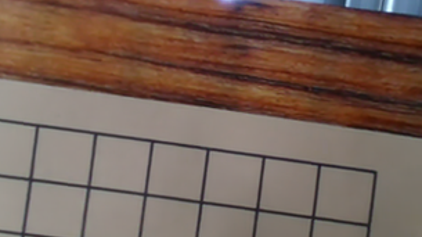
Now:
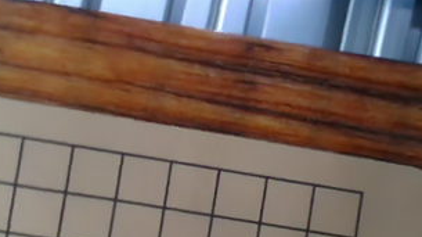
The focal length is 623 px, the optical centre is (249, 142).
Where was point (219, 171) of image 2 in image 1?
[208, 150]
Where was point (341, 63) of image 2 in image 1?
[347, 21]
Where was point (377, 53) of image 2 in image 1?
[388, 8]
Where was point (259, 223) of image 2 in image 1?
[256, 210]
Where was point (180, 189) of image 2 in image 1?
[163, 172]
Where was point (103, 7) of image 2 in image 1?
out of view
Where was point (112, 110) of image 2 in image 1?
[82, 83]
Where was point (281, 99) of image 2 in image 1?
[278, 65]
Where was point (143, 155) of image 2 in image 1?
[119, 135]
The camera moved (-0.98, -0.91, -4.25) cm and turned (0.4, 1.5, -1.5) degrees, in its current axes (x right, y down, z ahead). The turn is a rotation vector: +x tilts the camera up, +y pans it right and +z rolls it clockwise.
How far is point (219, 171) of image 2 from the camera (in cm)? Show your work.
Match in image 1: (208, 150)
Lens distortion: small
With the camera's turn undone = (208, 150) rotated by (-0.4, -1.5, 1.5) degrees = (191, 153)
Parallax in x = 191 - 219 = -28 px
Pixels from centre = 191 - 249 = -58 px
Depth = (focal length * move right - pixels from centre * move ahead) / parallax = (623 * (-0.98) - (-58) * (-4.25)) / (-28) = (-610.54 - 246.5) / (-28) = -857.04 / (-28) = 30.6 cm
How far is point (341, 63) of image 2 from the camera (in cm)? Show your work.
Match in image 1: (347, 21)
Lens distortion: small
With the camera's turn undone = (347, 21) rotated by (-0.4, -1.5, 1.5) degrees = (333, 28)
Parallax in y = 28 - 63 = -35 px
Pixels from centre = 28 - 142 = -114 px
Depth = (focal length * move down - pixels from centre * move ahead) / parallax = (623 * (-0.91) - (-114) * (-4.25)) / (-35) = (-566.93 - 484.5) / (-35) = -1051.43 / (-35) = 30.0 cm
